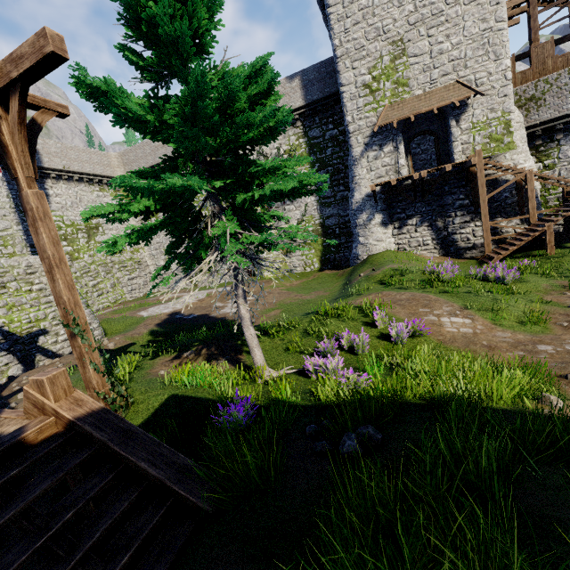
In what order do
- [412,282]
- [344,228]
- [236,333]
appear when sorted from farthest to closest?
1. [344,228]
2. [412,282]
3. [236,333]

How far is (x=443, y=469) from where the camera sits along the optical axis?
2.77m

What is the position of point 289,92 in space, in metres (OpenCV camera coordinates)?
(0.33, -15.97, 23.61)

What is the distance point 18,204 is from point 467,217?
3369 centimetres

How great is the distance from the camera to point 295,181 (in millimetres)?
5566

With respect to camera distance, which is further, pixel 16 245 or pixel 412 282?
pixel 16 245

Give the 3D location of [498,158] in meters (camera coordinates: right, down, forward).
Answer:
(13.51, -8.04, 18.05)

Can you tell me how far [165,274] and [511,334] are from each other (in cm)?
3235

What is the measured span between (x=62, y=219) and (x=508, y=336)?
32565 millimetres

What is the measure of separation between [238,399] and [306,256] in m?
22.4

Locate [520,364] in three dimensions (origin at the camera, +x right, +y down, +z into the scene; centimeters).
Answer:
(536, 181, 648)

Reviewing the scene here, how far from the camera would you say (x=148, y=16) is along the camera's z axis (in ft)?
17.5

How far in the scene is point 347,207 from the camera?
24.5 m

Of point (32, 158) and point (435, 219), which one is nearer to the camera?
point (32, 158)

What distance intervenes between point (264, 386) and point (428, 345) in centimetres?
472

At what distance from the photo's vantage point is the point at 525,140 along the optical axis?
17797 millimetres

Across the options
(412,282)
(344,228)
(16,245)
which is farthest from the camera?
(344,228)

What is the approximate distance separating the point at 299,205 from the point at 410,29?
44.6ft

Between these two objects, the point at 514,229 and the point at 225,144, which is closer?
the point at 225,144

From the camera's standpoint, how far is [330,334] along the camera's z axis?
9367mm

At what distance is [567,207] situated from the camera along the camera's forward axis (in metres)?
15.2

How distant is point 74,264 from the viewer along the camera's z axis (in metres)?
25.9

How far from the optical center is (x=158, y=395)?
622 centimetres
